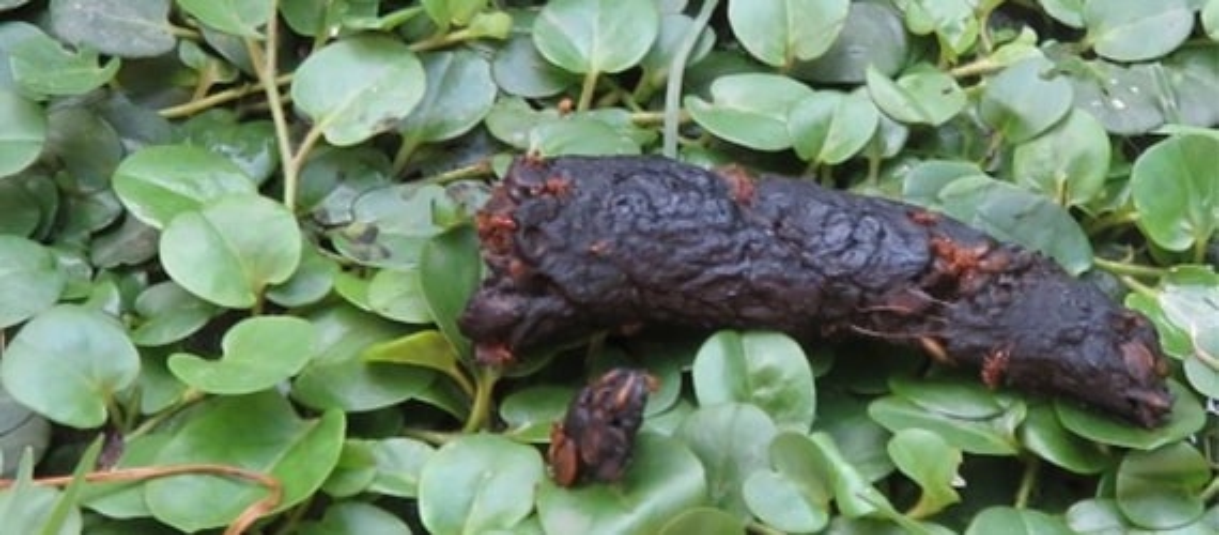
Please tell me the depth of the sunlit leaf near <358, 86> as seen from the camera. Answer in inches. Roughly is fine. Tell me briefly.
Close to 12 inches.
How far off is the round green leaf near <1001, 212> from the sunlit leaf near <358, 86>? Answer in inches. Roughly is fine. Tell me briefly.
I get 3 inches.
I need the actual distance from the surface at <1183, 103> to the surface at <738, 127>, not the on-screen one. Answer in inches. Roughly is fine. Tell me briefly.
It's about 2 inches.
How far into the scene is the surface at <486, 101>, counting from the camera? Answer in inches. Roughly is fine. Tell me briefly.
It's 12 inches away.
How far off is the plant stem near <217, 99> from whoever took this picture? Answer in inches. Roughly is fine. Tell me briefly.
12 inches, roughly.
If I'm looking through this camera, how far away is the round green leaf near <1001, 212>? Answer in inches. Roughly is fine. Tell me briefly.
Roughly 12 inches.
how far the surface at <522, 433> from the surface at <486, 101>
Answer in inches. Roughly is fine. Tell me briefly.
Around 2 inches.
